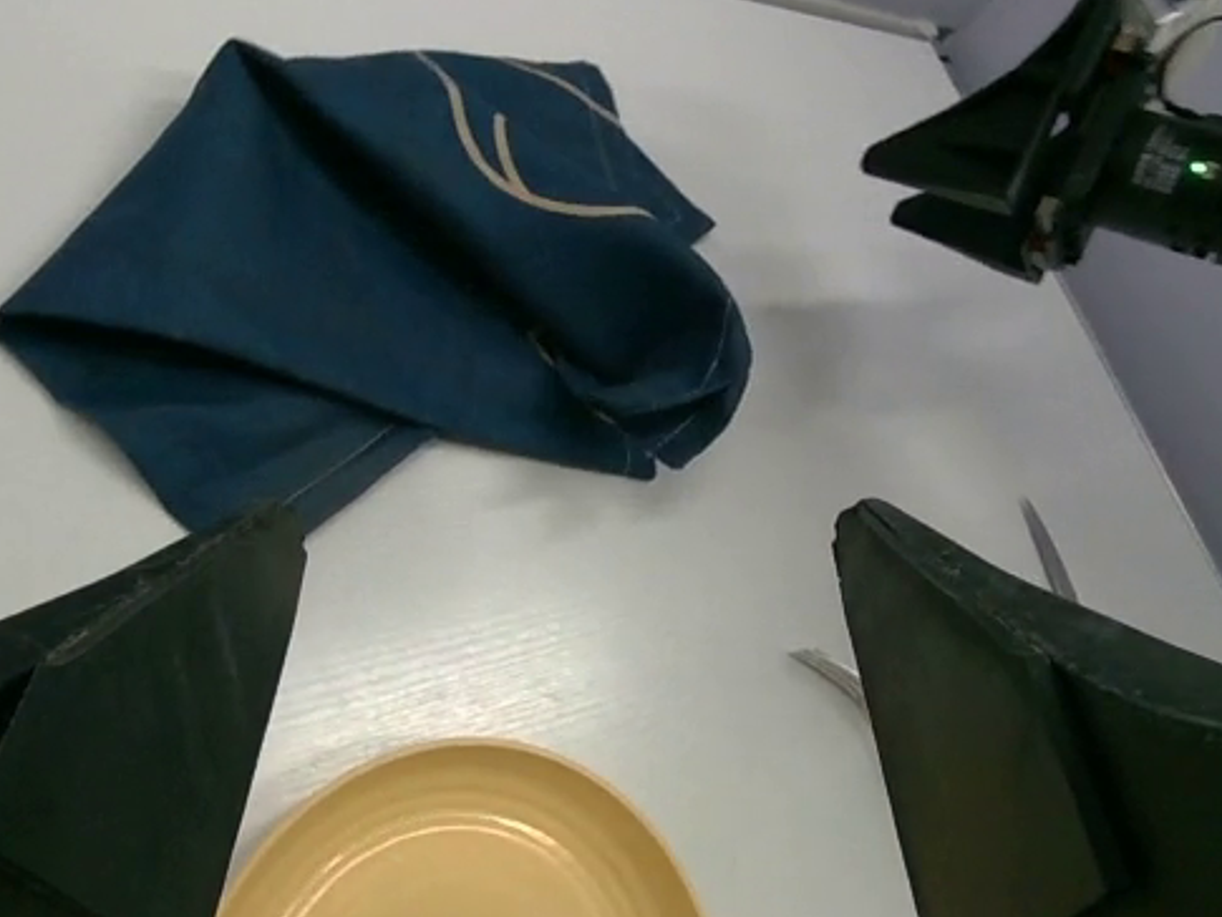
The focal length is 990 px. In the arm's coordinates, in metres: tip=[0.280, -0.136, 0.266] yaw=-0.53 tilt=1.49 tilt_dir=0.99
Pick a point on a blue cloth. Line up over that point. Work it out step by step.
Blue cloth: pixel (366, 255)
Spot straight below the gripper: (239, 817)
Gap right in the image ≈ 0.007 m
Gap up in the image ≈ 0.243 m
Image right, in the arm's axes = (cos(yaw), sin(yaw)) = (cos(-0.53), sin(-0.53)) = (0.863, -0.506)
Image up, in the arm's axes = (-sin(yaw), cos(yaw)) = (0.506, 0.863)
Move = gap right · image right + gap up · image up = 0.007 · (0.863, -0.506) + 0.243 · (0.506, 0.863) = (0.129, 0.206) m
New position = tip + move = (0.280, -0.136) + (0.129, 0.206) = (0.409, 0.070) m
Distance to move = √(0.129² + 0.206²) = 0.243 m
Lined up to begin with (within 0.02 m)? 0.243 ≥ 0.02, so no
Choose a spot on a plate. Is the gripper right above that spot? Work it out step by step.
Plate: pixel (462, 870)
Spot straight below the gripper: (239, 817)
Gap right in the image ≈ 0.083 m
Gap up in the image ≈ -0.011 m
Image right, in the arm's axes = (cos(yaw), sin(yaw)) = (cos(-0.53), sin(-0.53)) = (0.863, -0.506)
Image up, in the arm's axes = (-sin(yaw), cos(yaw)) = (0.506, 0.863)
Move = gap right · image right + gap up · image up = 0.083 · (0.863, -0.506) + (-0.011) · (0.506, 0.863) = (0.066, -0.051) m
New position = tip + move = (0.280, -0.136) + (0.066, -0.051) = (0.346, -0.187) m
Distance to move = √(0.066² + (-0.051)²) = 0.083 m
Lined up (within 0.02 m)? 0.083 ≥ 0.02, so no
